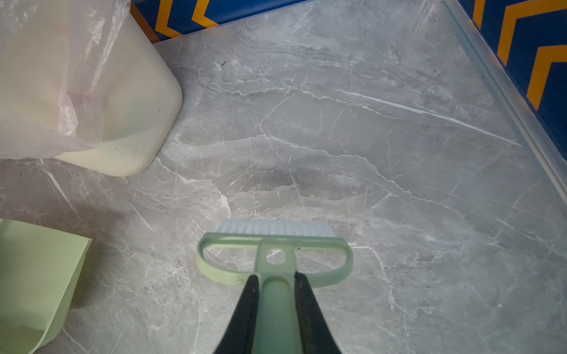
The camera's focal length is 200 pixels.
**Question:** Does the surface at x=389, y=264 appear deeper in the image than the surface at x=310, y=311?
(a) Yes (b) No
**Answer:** (a)

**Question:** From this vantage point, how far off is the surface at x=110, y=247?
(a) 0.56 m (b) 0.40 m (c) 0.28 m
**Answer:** (c)

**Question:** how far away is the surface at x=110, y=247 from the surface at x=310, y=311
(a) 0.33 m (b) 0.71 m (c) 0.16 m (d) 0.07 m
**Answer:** (a)

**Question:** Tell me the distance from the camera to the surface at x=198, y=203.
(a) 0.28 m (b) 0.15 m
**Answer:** (a)

